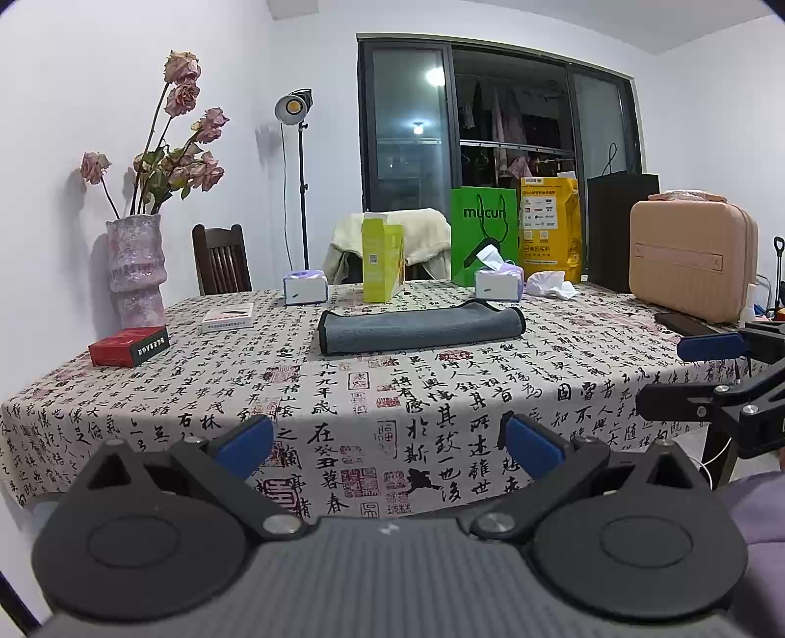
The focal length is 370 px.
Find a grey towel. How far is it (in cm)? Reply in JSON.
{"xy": [420, 327], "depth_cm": 50.2}
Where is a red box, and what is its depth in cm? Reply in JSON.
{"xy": [128, 346], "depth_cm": 43.8}
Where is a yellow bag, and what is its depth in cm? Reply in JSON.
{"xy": [549, 227], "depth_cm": 94.9}
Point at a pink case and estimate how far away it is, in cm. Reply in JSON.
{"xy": [692, 267], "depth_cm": 53.9}
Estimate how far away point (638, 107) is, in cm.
224.0
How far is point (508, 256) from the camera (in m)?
0.982
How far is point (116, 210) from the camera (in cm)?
63.4
